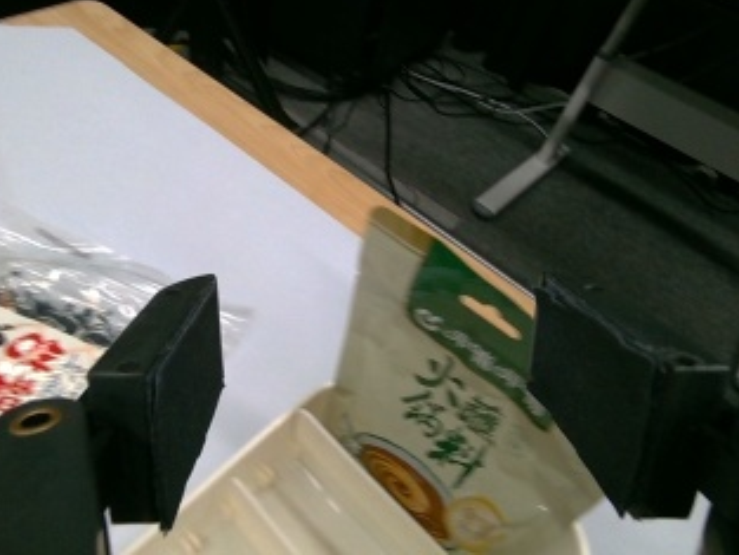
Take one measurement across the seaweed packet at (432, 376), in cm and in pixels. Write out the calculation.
True size ~ 12.4 cm
Endpoints: (355, 299), (573, 518)
Apparent size = sqrt((573 - 355)**2 + (518 - 299)**2) = 309 px
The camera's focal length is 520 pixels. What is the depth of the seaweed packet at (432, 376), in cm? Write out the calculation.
Depth = focal length * true size / apparent size = 520 * 12.4 / 309 = 20.9 cm
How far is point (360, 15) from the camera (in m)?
1.524
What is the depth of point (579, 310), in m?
0.083
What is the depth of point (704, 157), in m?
1.426
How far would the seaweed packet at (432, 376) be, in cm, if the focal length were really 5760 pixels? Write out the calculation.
Depth = focal length * true size / apparent size = 5760 * 12.4 / 309 = 231.1 cm
